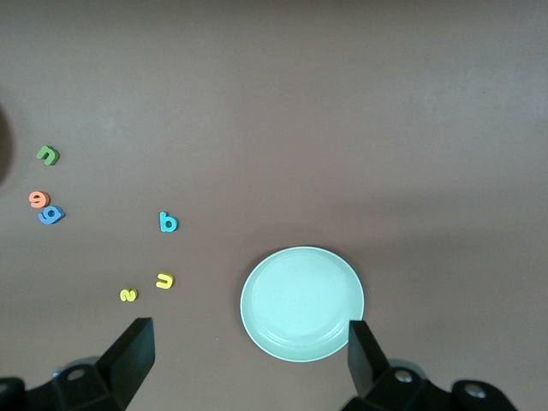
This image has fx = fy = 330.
[request] Say which is more distant from the camera: the surface at (350, 390) or the surface at (386, 30).
[reply] surface at (350, 390)
[request] Which is the more faraway one, the surface at (121, 361) or the surface at (252, 54)?
[reply] surface at (252, 54)
[request] Let me know the depth of the surface at (363, 363). Give it in cm. Just the number.
[reply] 12.2
[request] Quick one: depth of the surface at (509, 71)? Give it in cm. Just the number.
[reply] 49.9
[request] Could you check if the surface at (415, 97) is closer to the camera than 30cm? (yes/no)
[reply] No.
[request] Any idea how far the surface at (415, 97) is from the surface at (252, 54)? Give it in cm. Just the number.
[reply] 25.5
